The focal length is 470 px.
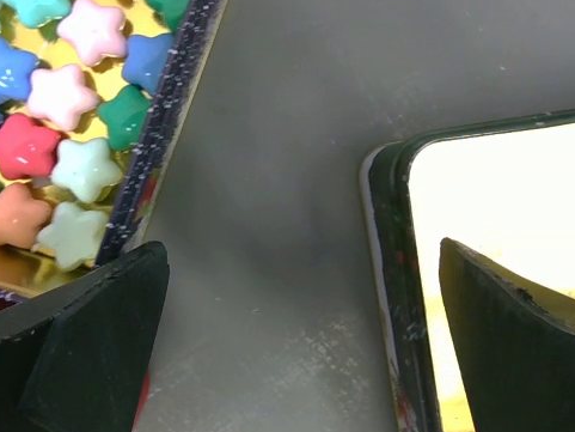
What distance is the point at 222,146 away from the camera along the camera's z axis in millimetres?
187

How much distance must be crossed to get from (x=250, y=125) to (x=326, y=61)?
4.1 cm

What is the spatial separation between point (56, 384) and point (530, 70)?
0.207 metres

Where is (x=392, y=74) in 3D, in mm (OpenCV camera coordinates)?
(44, -59, 191)

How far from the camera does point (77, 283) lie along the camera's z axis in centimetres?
10.8

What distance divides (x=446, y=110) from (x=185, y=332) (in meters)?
0.142

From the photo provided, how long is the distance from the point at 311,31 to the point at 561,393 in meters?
0.155

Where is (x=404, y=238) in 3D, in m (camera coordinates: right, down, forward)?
(0.037, 0.007, 0.149)

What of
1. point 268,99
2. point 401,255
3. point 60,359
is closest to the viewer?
point 60,359

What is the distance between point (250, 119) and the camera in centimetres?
18.7

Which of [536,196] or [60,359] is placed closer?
[60,359]

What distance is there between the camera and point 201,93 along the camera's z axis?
7.26 inches

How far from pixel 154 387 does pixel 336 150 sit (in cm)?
12.2

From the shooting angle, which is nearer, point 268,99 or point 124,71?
point 124,71

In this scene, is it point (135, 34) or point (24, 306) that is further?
point (135, 34)

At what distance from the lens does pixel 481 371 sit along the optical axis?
4.51 inches

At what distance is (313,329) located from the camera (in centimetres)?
19.8

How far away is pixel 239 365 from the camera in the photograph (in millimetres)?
196

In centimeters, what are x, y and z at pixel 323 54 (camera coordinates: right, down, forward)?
(1.5, -6.6, 18.8)

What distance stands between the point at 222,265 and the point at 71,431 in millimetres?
103

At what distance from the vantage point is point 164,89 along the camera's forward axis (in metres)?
0.132

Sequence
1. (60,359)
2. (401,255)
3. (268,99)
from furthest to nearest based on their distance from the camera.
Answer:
(268,99) > (401,255) > (60,359)

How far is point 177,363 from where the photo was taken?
19.4cm
